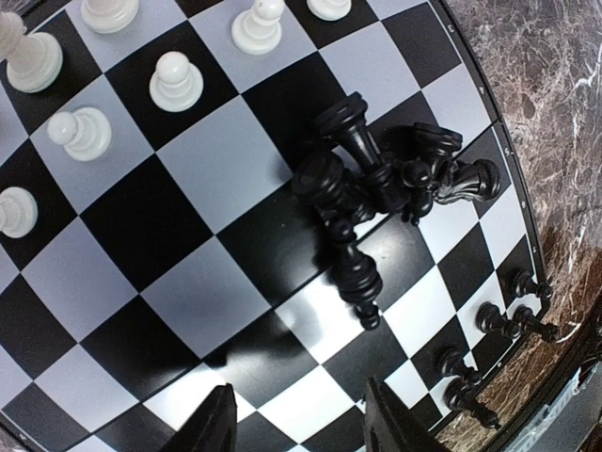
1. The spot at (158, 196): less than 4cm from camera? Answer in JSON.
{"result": false}
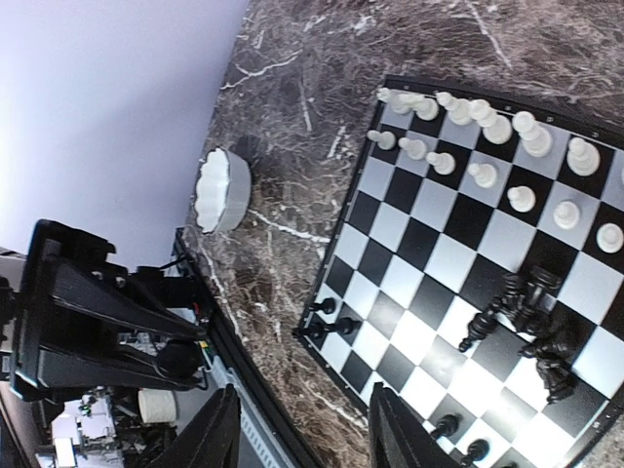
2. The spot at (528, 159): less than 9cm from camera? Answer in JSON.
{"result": false}
